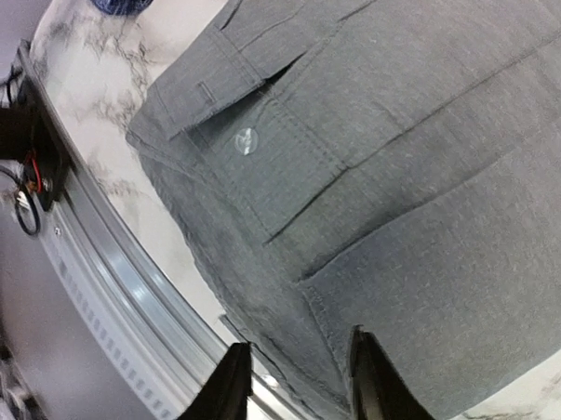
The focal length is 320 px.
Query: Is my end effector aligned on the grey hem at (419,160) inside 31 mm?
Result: no
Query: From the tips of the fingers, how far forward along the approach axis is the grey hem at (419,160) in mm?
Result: 58 mm.
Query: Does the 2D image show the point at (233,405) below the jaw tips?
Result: Yes.
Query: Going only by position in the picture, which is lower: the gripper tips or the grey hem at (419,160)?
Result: The gripper tips.
